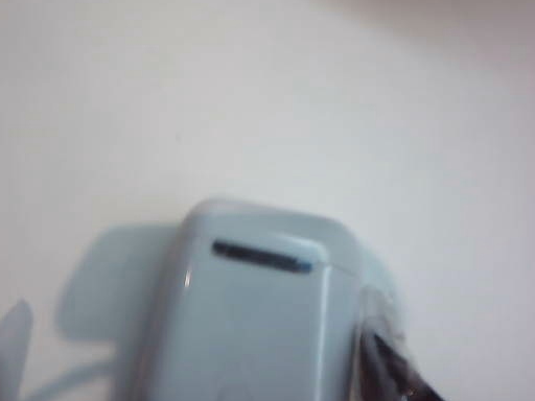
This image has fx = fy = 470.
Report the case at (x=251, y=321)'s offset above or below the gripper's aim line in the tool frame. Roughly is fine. 4 millimeters up.
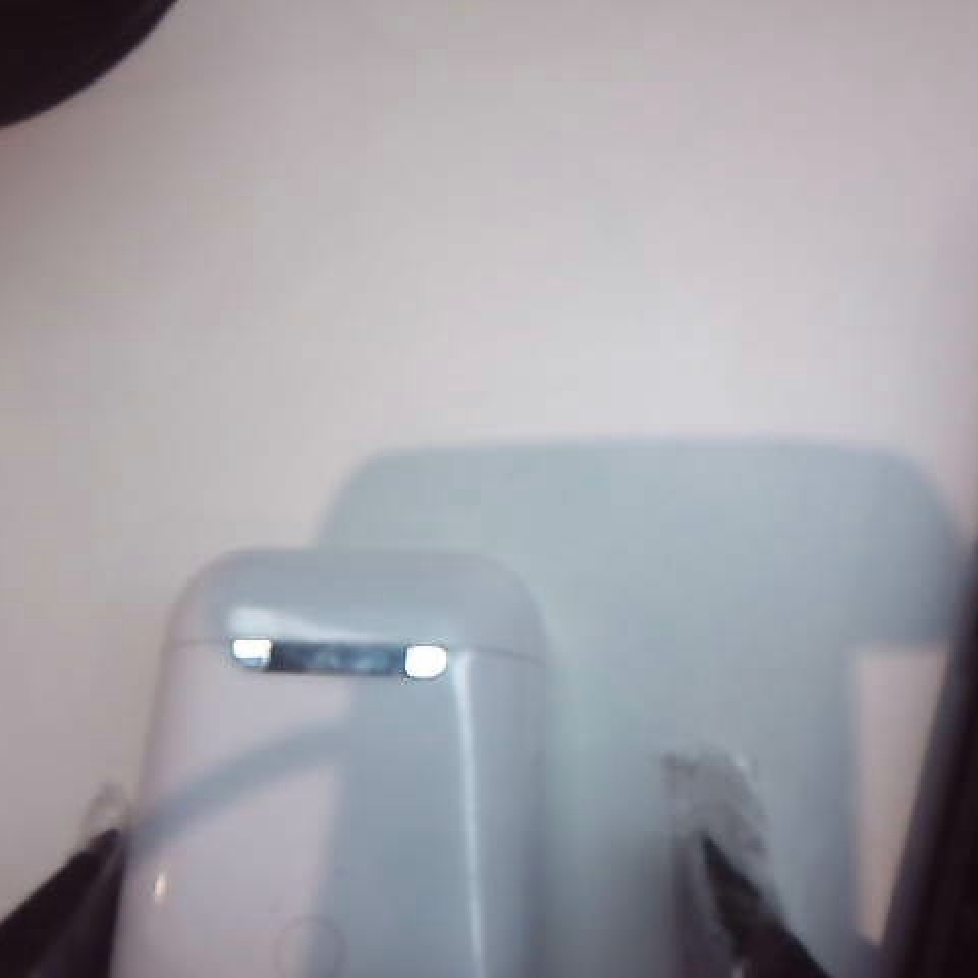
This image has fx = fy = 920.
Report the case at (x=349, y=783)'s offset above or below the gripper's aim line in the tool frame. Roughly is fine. 7 millimeters up.
